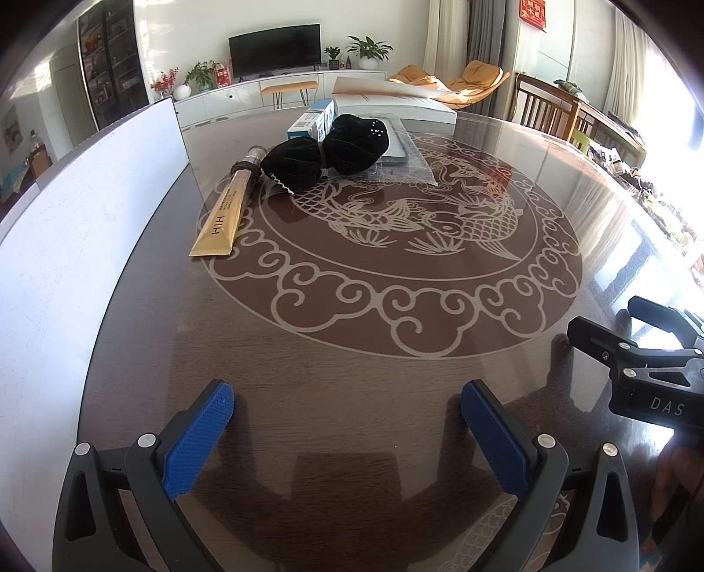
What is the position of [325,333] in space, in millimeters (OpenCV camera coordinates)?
(-9, 14, 132)

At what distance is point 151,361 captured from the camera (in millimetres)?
120

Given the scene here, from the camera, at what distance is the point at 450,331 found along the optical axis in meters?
0.13

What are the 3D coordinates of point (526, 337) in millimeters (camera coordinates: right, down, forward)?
(103, 18, 128)

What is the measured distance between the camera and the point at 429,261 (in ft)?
0.53

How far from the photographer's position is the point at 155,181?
203 mm

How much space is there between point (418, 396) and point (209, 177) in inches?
11.01

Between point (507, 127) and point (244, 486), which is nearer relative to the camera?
point (244, 486)

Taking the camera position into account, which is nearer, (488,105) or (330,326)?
(330,326)

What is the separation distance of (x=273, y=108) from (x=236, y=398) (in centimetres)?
277.8

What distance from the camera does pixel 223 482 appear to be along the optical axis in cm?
8.9

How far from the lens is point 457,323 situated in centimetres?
13.4

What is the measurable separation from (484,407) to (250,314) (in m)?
0.12

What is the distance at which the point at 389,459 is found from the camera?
9.7 cm

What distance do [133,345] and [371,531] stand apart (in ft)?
0.52

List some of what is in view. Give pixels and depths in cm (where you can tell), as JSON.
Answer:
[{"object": "clear plastic sleeve", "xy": [405, 159]}, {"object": "white panel", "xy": [79, 228]}, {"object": "blue-and-white carton", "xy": [311, 122], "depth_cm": 21.8}, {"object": "round dark table", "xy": [352, 365], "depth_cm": 12.2}, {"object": "long gold tube", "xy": [224, 216], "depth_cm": 17.6}]

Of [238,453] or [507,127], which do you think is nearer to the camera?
[238,453]

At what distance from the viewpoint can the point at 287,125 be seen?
0.34 meters
